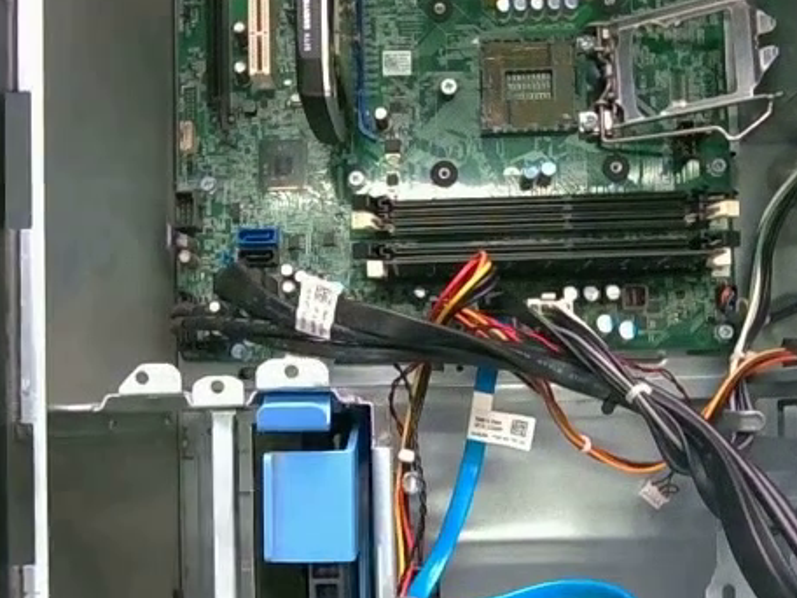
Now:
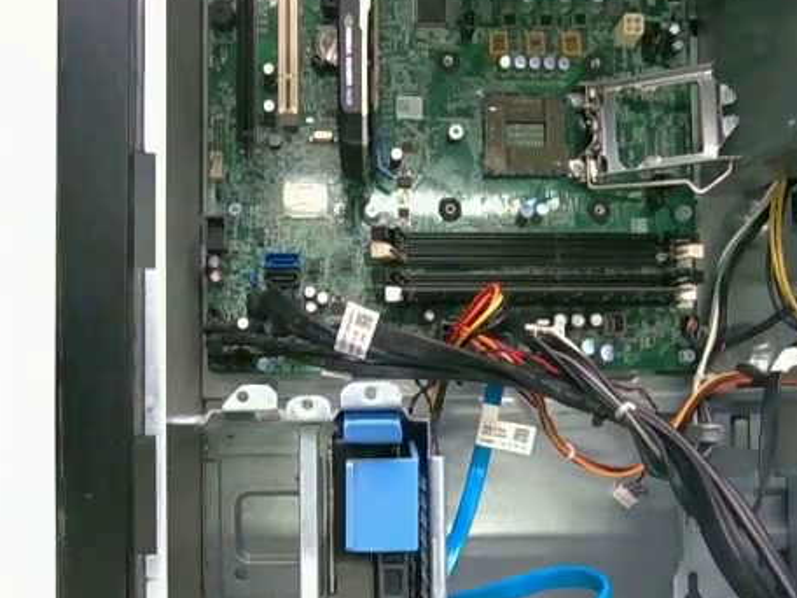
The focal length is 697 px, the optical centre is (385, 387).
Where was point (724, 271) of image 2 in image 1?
[767, 232]
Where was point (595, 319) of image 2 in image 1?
[611, 291]
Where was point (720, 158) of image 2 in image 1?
[758, 97]
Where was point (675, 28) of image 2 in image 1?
out of view
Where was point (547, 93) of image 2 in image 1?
[553, 37]
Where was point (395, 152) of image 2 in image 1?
[380, 113]
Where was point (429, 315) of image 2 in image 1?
[419, 292]
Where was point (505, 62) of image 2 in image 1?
[504, 4]
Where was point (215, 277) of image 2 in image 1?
[184, 257]
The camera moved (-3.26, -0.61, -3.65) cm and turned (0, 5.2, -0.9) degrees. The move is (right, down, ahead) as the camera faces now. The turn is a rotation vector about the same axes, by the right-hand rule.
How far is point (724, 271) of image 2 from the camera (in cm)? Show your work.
In image 1: (767, 232)
Lens distortion: small
Corrected for the turn = (767, 232) rotated by (0, -5.2, 0.9) degrees = (691, 244)
Shift in x = 691 - 724 = -33 px
Pixels from centre = 691 - 385 = 306 px
Depth = (focal length * move right - pixels from centre * move ahead) / shift = (697 * (-3.26) - 306 * (-3.65)) / (-33) = (-2272.22 - (-1116.9)) / (-33) = -1155.32 / (-33) = 35.0 cm
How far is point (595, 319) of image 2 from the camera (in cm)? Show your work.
In image 1: (611, 291)
Lens distortion: small
Corrected for the turn = (611, 291) rotated by (0, -5.2, 0.9) degrees = (544, 296)
Shift in x = 544 - 595 = -51 px
Pixels from centre = 544 - 385 = 159 px
Depth = (focal length * move right - pixels from centre * move ahead) / shift = (697 * (-3.26) - 159 * (-3.65)) / (-51) = (-2272.22 - (-580.35)) / (-51) = -1691.87 / (-51) = 33.2 cm
